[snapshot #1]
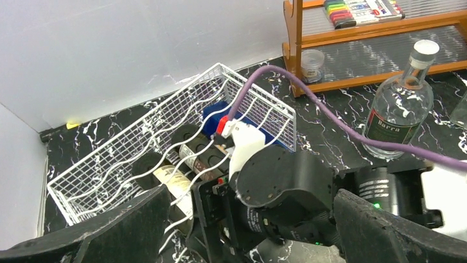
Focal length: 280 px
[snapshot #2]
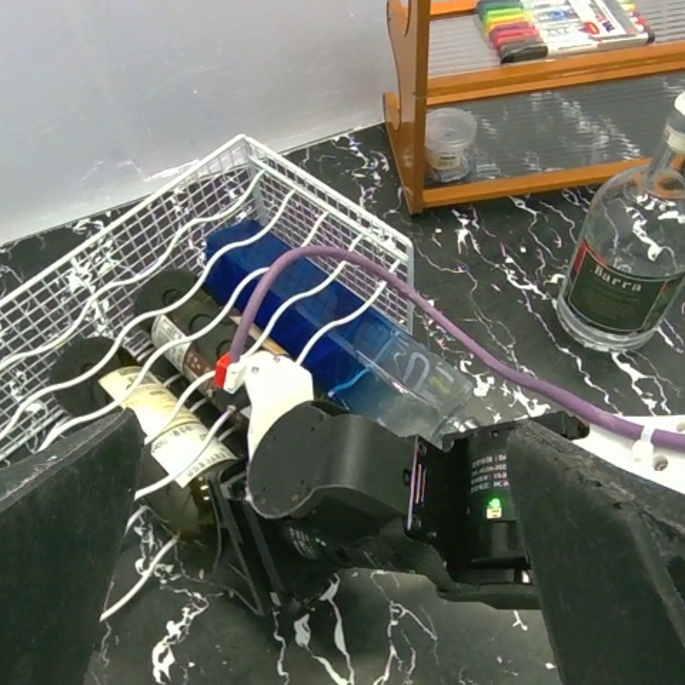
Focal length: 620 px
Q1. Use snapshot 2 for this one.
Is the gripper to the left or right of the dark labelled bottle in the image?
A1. left

